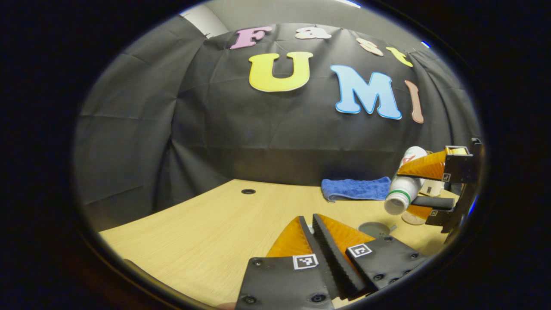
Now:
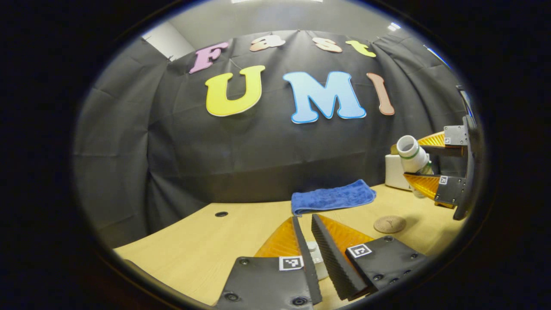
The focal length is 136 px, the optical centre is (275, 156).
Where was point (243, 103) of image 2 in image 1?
[290, 83]
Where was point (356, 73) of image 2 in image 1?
[395, 78]
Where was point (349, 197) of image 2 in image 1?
[377, 190]
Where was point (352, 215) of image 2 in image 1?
[380, 207]
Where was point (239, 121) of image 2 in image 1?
[282, 99]
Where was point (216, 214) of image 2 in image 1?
[242, 191]
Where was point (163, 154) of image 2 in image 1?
[191, 122]
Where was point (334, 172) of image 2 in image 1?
[364, 165]
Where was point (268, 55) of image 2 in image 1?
[315, 45]
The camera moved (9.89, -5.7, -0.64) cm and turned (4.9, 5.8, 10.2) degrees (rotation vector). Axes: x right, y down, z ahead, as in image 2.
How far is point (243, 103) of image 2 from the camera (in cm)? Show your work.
Same point in image 1: (290, 83)
Lens distortion: too large to triangulate
Depth ≈ 60.0 cm
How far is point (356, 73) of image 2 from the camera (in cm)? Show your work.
Same point in image 1: (395, 78)
Lens distortion: too large to triangulate
Depth ≈ 54.8 cm
